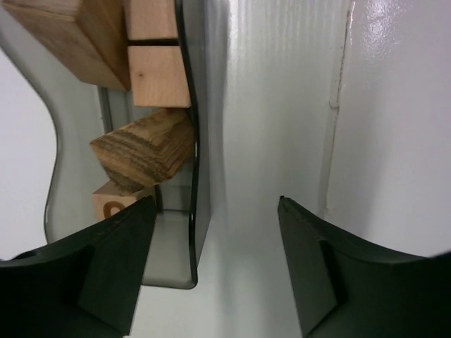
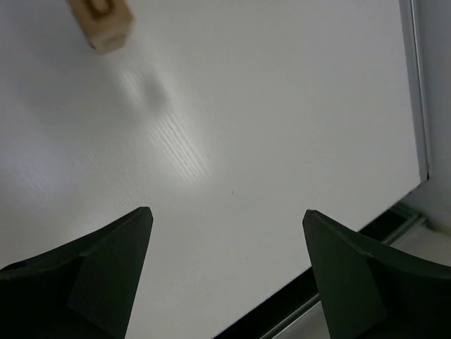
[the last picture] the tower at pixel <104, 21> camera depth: 158 mm
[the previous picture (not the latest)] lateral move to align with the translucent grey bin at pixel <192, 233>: left: 12 mm
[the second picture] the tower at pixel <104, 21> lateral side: left
